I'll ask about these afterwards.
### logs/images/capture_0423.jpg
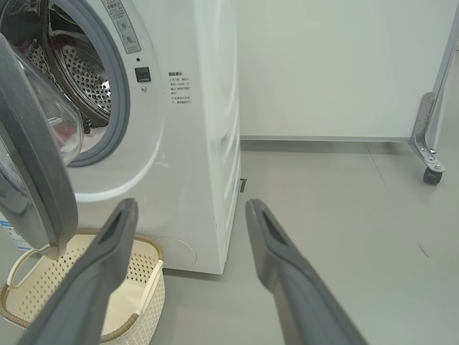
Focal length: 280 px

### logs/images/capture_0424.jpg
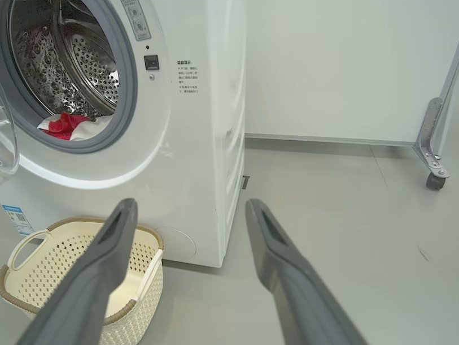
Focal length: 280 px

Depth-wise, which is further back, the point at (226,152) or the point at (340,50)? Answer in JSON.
{"answer": "point at (340,50)"}
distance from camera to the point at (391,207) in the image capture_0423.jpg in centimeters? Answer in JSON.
{"answer_cm": 83}
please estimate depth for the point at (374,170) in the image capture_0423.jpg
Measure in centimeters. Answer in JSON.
{"answer_cm": 100}
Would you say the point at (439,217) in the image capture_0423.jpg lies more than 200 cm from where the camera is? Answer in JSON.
{"answer": false}
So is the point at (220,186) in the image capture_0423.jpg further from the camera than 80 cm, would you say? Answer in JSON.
{"answer": false}
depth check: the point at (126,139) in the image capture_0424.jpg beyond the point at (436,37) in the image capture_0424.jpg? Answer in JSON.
{"answer": false}
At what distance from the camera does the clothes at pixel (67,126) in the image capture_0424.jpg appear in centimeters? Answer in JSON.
{"answer_cm": 55}
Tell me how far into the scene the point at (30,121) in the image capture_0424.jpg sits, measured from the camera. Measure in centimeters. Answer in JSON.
{"answer_cm": 53}
